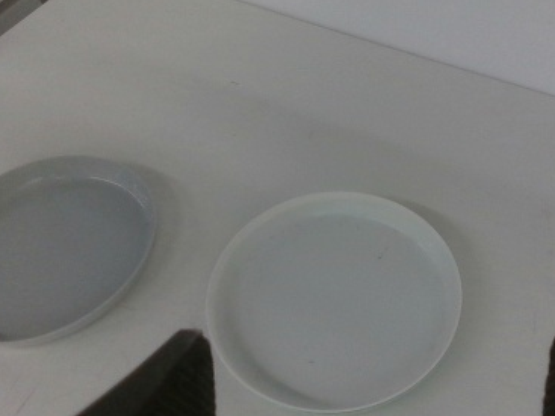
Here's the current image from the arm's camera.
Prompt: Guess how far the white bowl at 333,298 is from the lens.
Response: About 519 millimetres.

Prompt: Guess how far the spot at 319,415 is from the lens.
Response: About 470 millimetres.

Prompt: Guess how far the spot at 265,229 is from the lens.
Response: About 558 millimetres.

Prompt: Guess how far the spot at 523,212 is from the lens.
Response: About 543 millimetres.

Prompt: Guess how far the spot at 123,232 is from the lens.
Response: About 590 millimetres.

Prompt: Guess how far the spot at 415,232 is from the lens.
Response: About 536 millimetres.

